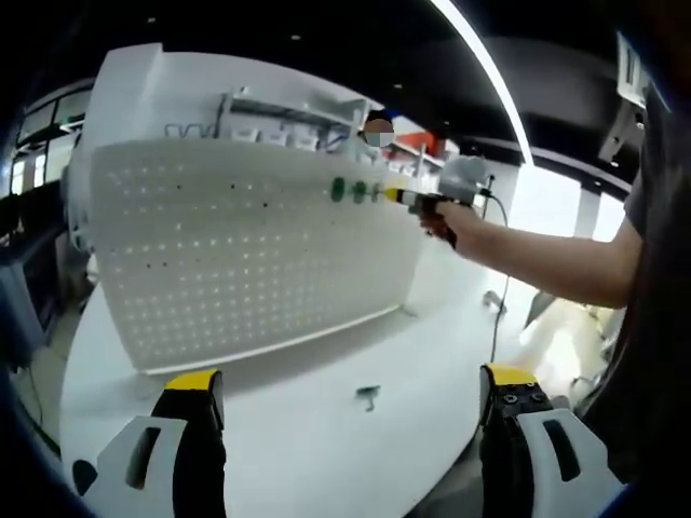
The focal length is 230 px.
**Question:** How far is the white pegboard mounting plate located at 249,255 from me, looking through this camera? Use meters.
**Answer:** 0.33 m.

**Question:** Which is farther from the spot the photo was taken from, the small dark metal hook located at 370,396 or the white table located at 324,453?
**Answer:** The small dark metal hook.

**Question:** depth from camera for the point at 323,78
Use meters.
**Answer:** 2.36 m.

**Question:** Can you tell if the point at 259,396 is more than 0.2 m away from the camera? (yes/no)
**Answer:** Yes.

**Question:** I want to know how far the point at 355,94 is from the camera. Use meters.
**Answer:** 2.77 m.

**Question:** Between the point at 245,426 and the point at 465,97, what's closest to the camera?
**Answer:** The point at 245,426.

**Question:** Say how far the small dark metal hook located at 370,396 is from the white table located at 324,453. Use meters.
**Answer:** 0.14 m.

